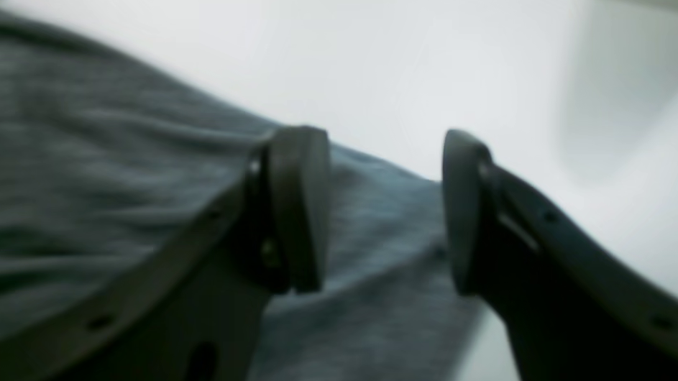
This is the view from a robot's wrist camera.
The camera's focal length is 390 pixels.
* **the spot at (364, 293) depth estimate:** 20.2 centimetres
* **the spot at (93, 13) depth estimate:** 19.2 centimetres
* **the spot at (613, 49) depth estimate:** 27.5 centimetres
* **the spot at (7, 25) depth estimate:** 18.3 centimetres
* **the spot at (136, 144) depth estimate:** 18.8 centimetres
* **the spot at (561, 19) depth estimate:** 26.6 centimetres
